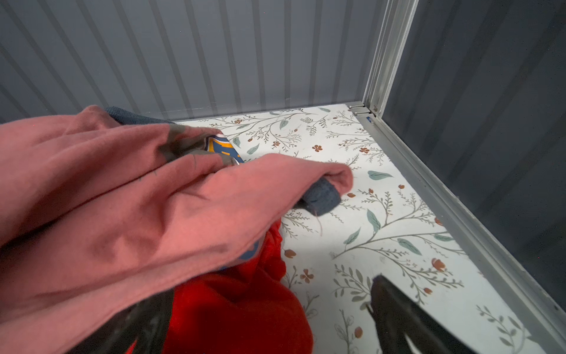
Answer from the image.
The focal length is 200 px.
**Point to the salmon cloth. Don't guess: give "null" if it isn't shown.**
(x=122, y=199)

